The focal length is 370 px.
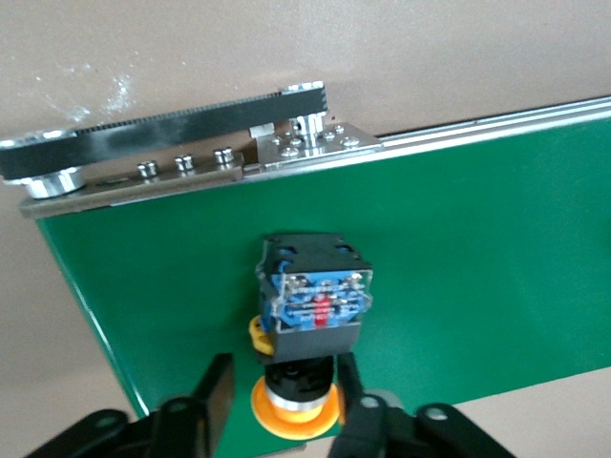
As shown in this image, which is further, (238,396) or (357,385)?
(238,396)

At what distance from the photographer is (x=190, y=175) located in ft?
0.45

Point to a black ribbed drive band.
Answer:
(163, 143)

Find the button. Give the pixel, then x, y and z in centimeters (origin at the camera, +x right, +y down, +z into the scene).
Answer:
(314, 305), at (0.2, 2.6, 13.0)

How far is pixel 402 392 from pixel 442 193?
0.355 ft

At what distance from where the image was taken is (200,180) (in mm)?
137

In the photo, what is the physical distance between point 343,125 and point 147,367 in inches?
5.98

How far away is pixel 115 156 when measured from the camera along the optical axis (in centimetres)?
13.3

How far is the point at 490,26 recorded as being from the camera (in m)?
0.20

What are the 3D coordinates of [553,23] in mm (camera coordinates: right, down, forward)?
(133, -114, 200)

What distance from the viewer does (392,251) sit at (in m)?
0.16

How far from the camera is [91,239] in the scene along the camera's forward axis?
0.14m

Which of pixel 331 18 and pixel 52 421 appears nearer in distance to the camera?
pixel 331 18

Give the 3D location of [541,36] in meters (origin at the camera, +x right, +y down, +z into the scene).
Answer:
(0.128, -0.108, 0.202)

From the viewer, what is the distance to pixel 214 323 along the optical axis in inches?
6.34

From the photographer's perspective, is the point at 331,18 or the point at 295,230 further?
the point at 331,18

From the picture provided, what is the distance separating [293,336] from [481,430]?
65mm

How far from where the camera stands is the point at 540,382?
0.678 feet

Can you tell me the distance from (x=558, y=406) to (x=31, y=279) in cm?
43.8
